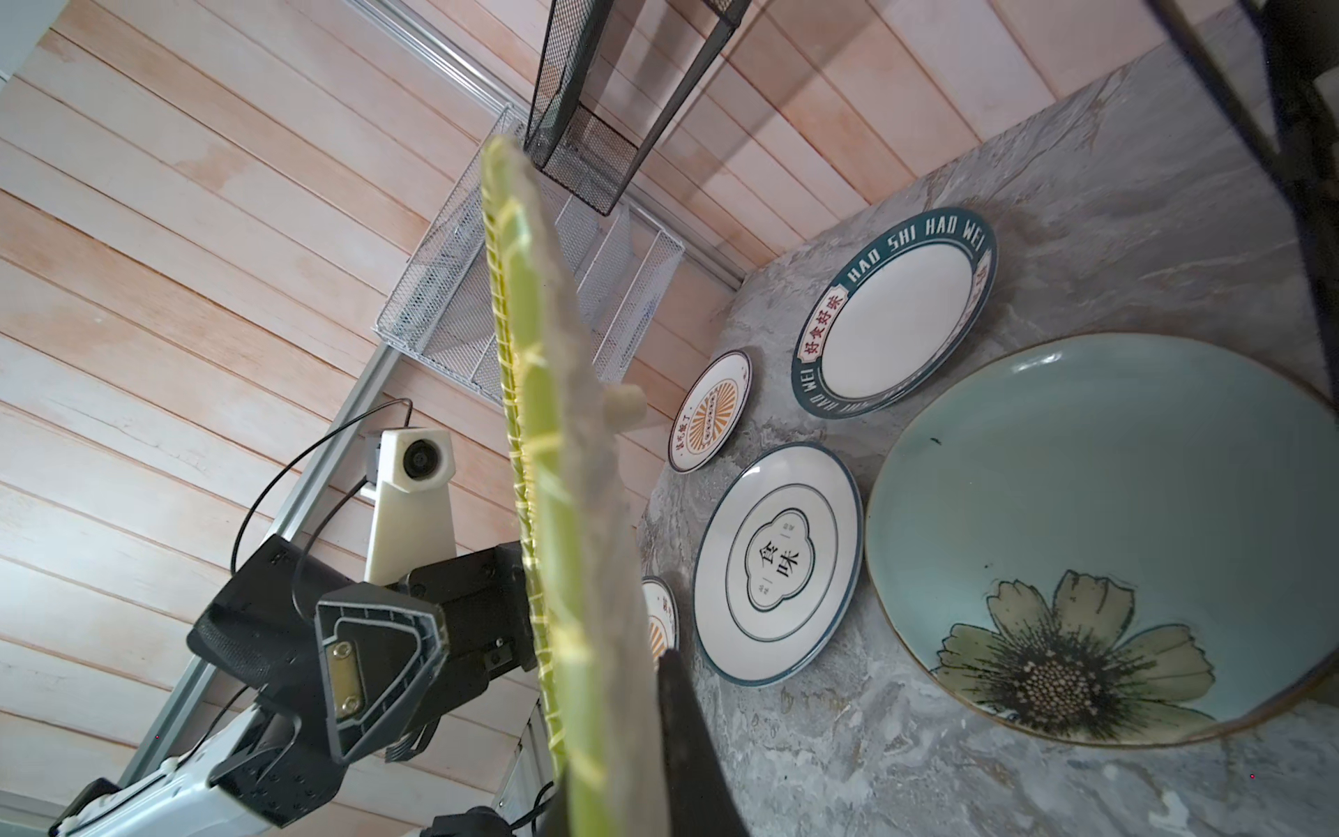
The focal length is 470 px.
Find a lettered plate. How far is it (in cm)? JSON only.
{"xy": [872, 344], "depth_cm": 43.6}
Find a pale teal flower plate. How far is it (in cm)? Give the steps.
Pixel: (1104, 513)
Edges: (1102, 334), (1102, 743)
Apparent size = 743 − 334 = 409 px
Physical size ≈ 18.5 cm
Distance = focal length × physical size / apparent size = 470 × 18.5 / 409 = 21.3 cm
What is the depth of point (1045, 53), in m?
0.383
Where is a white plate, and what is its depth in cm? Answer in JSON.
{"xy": [778, 553], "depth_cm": 41.9}
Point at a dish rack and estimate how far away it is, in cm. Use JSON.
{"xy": [434, 321], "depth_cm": 64.7}
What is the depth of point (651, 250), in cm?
67.6
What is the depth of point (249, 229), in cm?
63.0
